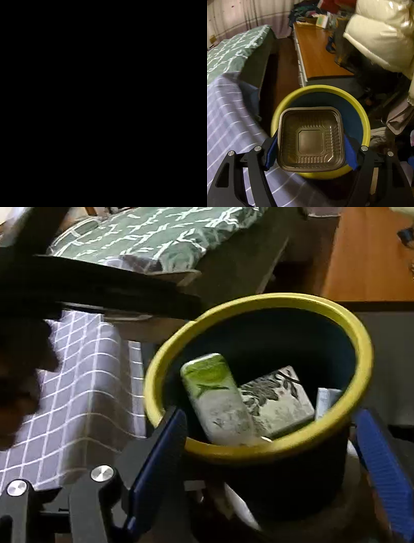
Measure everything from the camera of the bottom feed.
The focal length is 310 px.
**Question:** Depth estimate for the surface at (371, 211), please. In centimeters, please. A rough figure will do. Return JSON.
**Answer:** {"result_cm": 85}

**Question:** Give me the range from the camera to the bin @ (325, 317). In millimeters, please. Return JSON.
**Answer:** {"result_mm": 337}

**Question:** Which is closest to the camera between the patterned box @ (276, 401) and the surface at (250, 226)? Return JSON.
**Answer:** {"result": "patterned box @ (276, 401)"}

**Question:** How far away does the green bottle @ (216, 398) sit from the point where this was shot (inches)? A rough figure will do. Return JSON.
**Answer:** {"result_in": 13}

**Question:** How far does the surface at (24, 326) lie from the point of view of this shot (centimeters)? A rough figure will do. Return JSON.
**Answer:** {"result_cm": 14}

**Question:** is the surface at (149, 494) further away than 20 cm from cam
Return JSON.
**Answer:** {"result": false}

